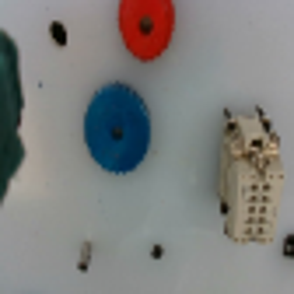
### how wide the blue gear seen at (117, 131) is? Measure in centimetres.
8.0 cm

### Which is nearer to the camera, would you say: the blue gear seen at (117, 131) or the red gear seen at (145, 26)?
the red gear

